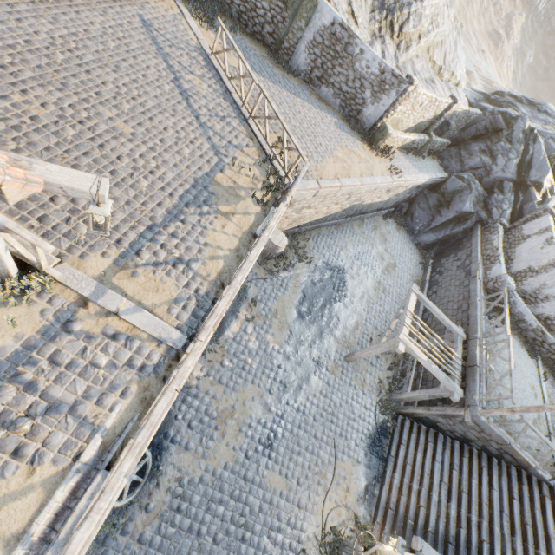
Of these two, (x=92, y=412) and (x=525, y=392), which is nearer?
(x=92, y=412)

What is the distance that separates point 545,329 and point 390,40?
1905 centimetres

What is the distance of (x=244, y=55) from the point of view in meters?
13.0

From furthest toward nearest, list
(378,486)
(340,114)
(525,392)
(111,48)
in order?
(340,114) > (525,392) > (378,486) > (111,48)

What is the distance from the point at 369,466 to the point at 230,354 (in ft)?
22.1

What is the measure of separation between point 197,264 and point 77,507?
4.69 meters

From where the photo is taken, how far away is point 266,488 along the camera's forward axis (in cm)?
834

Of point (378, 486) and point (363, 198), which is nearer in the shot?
point (378, 486)

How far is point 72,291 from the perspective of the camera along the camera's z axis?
5.27 metres

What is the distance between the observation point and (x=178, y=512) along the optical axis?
280 inches

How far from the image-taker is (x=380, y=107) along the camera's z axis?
14.6 metres

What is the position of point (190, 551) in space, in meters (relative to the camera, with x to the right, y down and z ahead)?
(-2.17, 6.82, 6.90)

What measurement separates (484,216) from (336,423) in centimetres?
1690

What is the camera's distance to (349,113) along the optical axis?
15.3 meters

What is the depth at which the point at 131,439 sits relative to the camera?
456 centimetres

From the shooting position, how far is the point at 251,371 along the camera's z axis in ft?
32.0

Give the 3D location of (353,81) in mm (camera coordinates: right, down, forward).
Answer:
(3890, -10070, 14227)

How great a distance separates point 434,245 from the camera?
19.7 m

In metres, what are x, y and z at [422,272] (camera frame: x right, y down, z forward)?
(9.79, -0.32, 18.70)

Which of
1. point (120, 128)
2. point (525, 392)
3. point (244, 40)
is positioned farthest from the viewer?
point (244, 40)

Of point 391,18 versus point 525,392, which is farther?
point 391,18

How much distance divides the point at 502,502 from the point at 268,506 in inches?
325

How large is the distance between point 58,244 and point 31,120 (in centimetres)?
334
